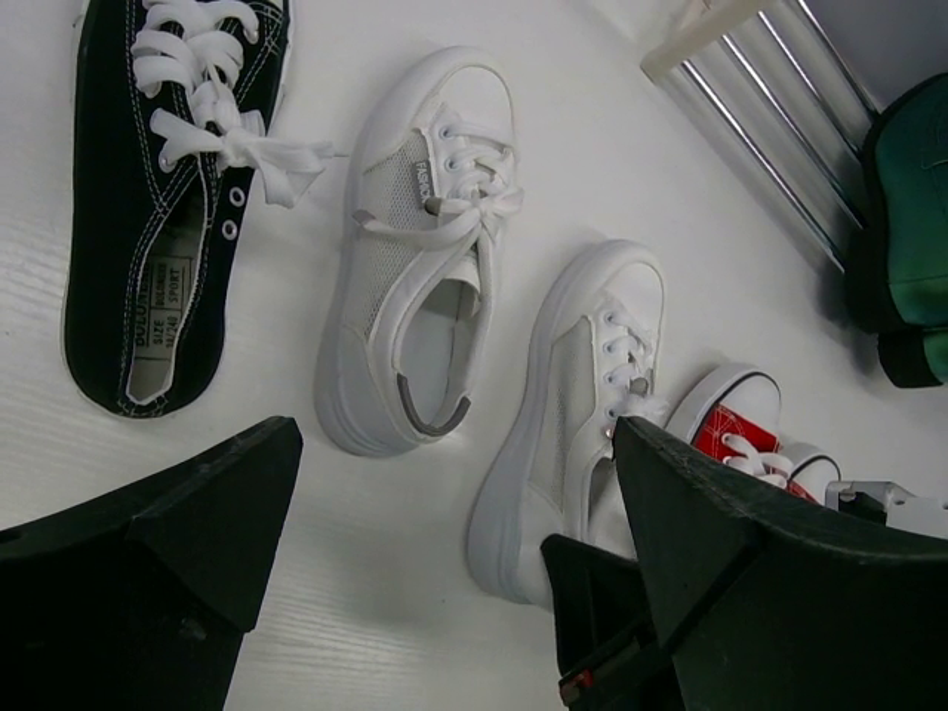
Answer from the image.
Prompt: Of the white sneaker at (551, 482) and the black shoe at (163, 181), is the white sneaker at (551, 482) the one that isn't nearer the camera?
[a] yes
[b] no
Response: [a]

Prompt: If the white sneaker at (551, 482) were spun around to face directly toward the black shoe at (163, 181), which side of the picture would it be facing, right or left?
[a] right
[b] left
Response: [b]

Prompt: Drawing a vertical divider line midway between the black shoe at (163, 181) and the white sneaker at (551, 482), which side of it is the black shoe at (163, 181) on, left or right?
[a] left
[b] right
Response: [a]

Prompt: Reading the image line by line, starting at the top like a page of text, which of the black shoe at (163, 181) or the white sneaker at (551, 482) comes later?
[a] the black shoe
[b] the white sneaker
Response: [b]

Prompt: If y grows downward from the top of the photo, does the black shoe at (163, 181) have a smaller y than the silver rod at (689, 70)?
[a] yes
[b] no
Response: [b]

